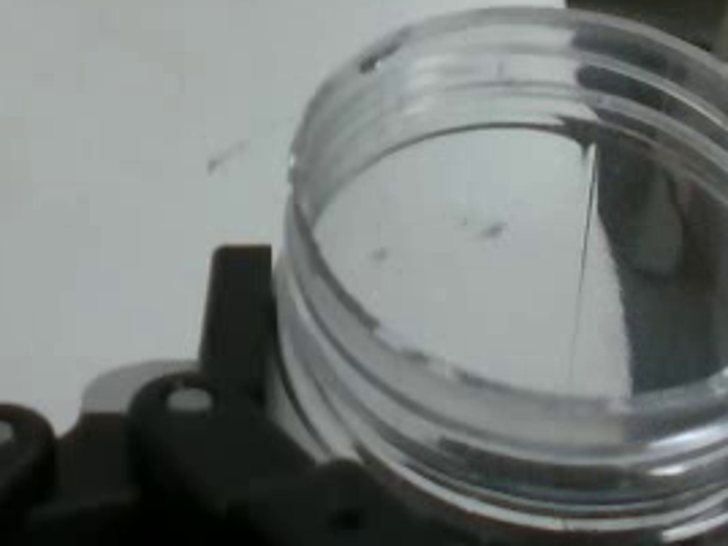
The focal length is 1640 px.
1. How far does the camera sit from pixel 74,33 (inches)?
25.2
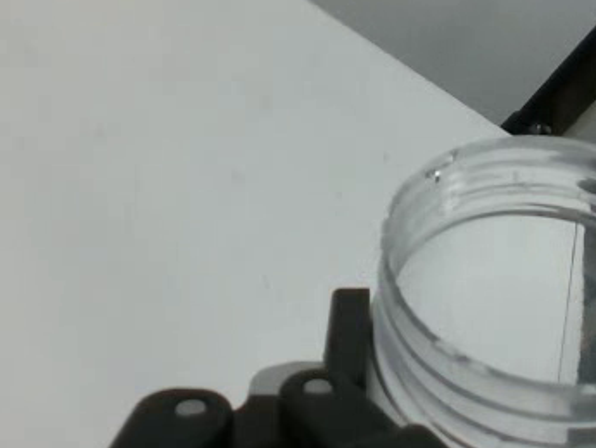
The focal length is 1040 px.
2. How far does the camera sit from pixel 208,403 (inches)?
5.7
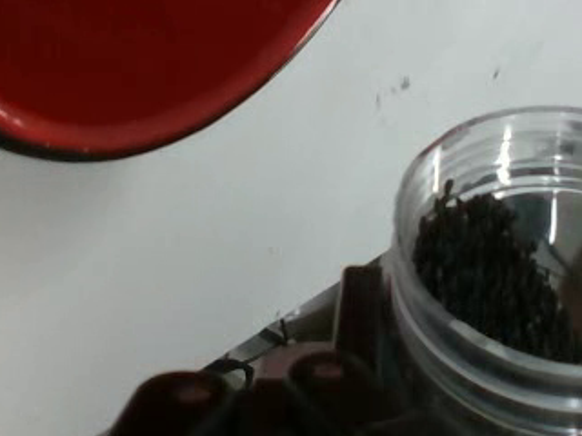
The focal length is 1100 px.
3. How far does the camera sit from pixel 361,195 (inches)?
19.5
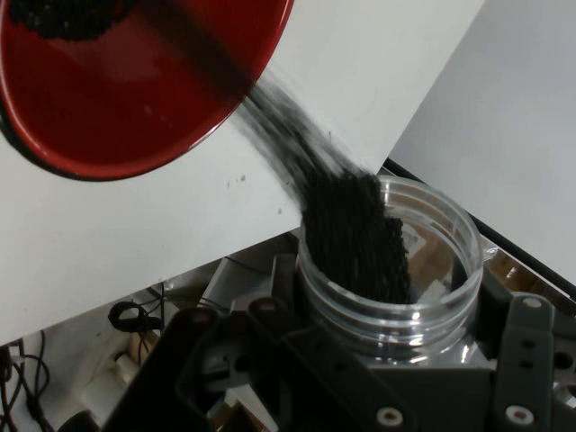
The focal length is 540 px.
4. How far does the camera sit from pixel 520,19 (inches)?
42.3
